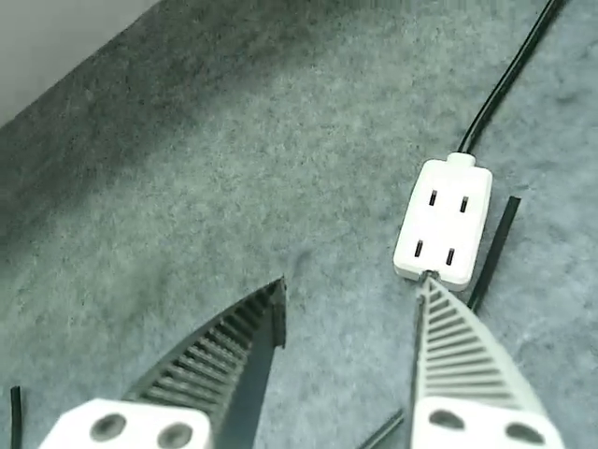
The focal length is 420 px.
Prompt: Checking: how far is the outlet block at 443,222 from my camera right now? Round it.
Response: 17 centimetres.

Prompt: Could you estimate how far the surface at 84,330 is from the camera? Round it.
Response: 24 centimetres.

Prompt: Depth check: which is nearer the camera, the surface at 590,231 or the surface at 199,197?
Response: The surface at 590,231.

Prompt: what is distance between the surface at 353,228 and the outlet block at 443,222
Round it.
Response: 5 centimetres.

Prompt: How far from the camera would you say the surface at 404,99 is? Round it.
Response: 21 centimetres.

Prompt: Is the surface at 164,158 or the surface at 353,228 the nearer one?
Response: The surface at 353,228.

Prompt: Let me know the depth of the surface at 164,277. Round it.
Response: 23 centimetres.

